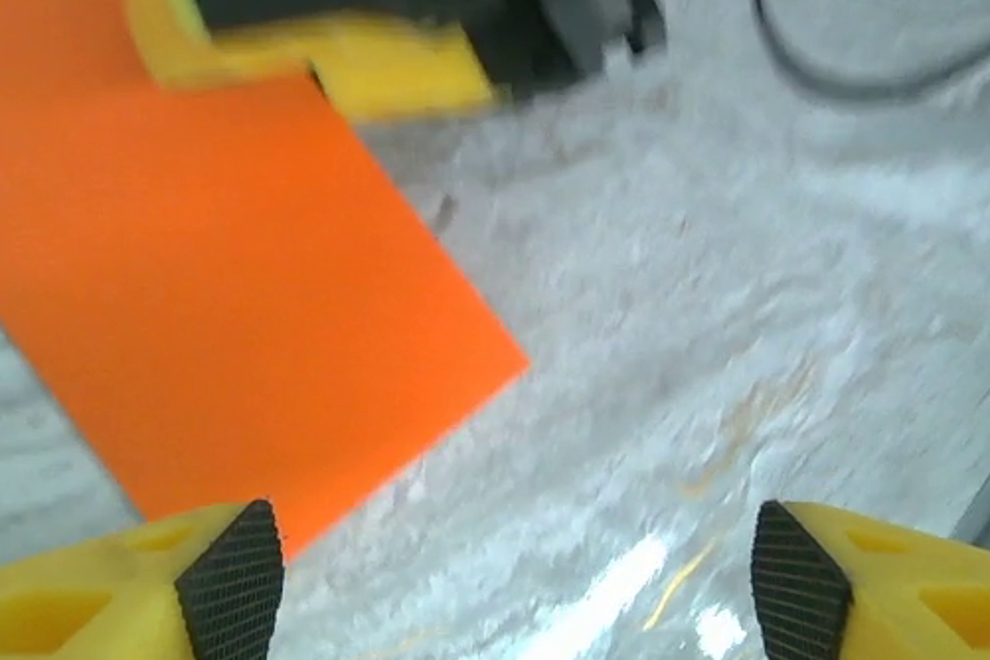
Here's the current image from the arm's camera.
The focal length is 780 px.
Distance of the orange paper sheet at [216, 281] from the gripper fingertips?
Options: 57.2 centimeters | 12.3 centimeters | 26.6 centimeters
12.3 centimeters
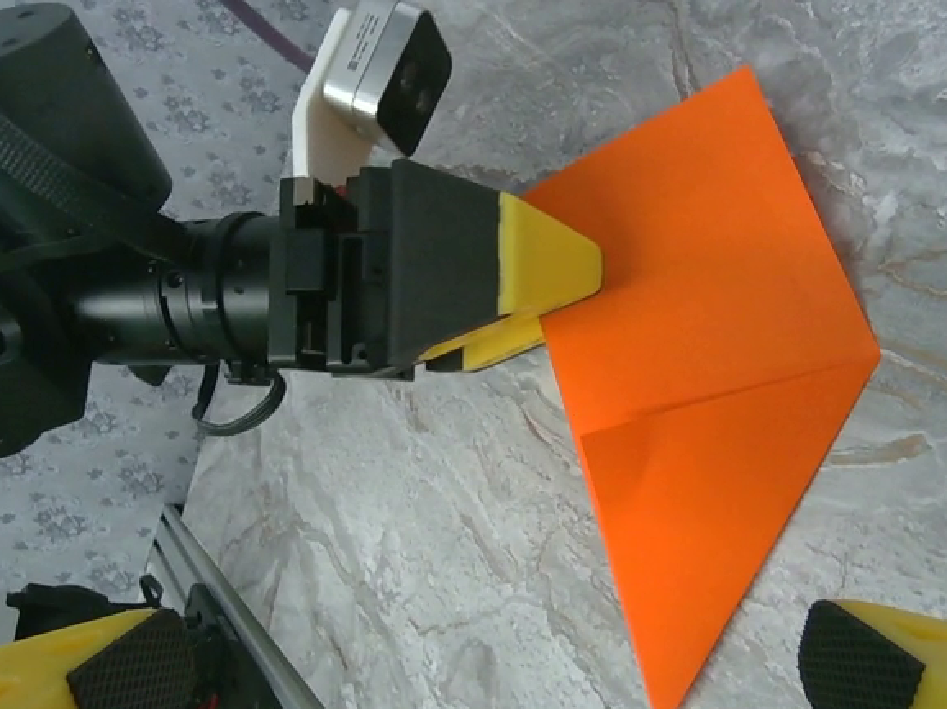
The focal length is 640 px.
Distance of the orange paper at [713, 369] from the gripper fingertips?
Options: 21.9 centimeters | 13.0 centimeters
13.0 centimeters
